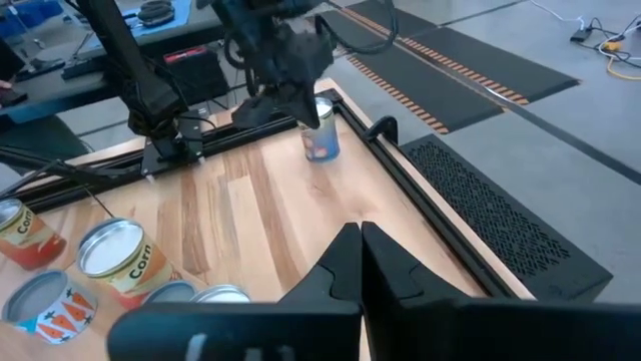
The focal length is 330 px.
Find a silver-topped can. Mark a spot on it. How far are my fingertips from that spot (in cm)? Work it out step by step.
Where the fingertips would meet: pixel (355, 236), depth ≈ 10.9 cm
Silver-topped can: pixel (318, 138), depth ≈ 57.9 cm
Forward = object depth - fingertip depth = 57.9 - 10.9 = 47.0 cm
Right of the fingertips ≈ -1.8 cm
Down from the fingertips ≈ -9.3 cm
Distance = sqrt(forward^2 + right^2 + down^2) = sqrt(47.0^2 + (-1.8)^2 + (-9.3)^2) = 47.9 cm
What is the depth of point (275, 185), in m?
0.589
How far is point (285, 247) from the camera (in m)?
0.483
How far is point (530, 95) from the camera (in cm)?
216.8
